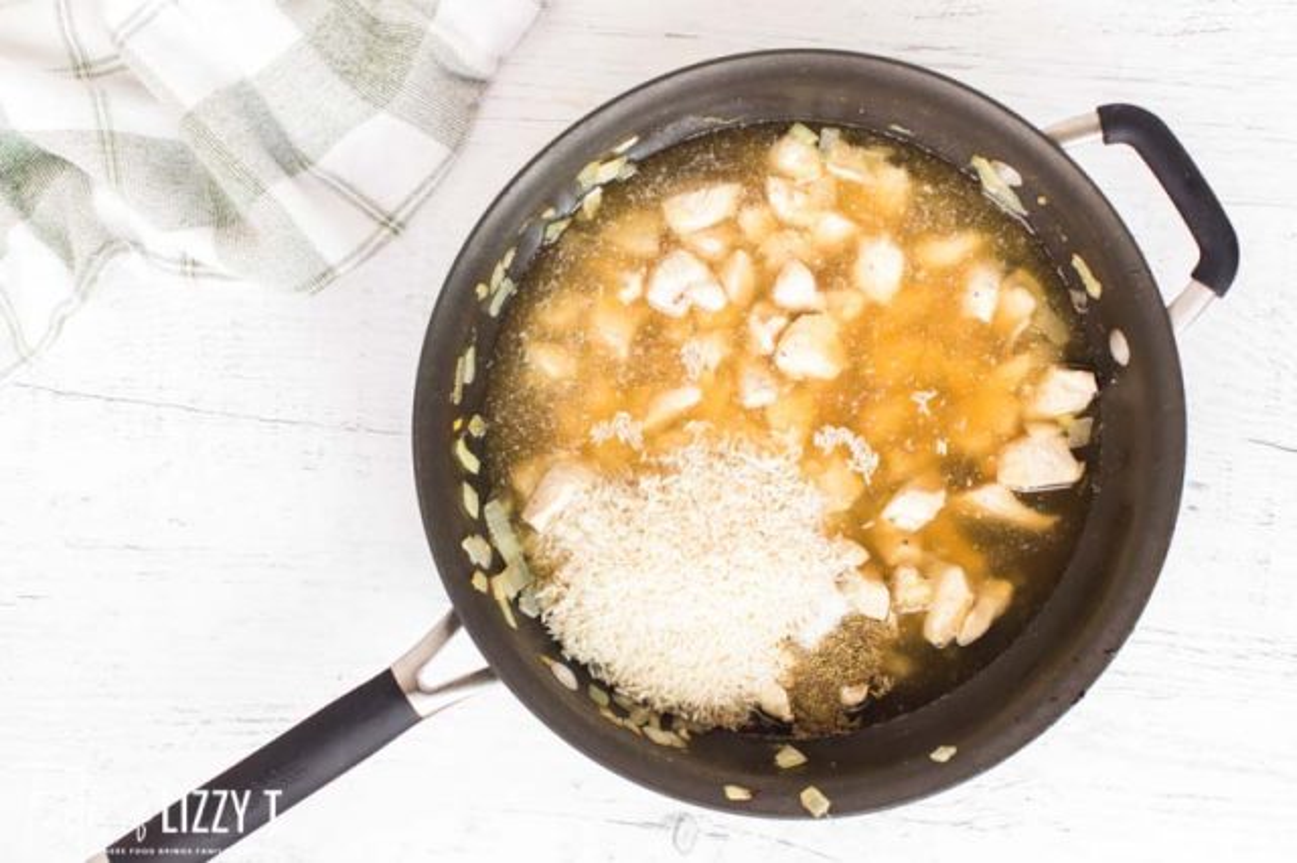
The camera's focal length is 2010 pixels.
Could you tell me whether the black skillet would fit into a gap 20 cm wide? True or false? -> False
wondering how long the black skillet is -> Around 50.3 cm
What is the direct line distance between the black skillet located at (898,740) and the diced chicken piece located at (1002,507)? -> Around 10.4 cm
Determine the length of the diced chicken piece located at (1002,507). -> Around 4.0 cm
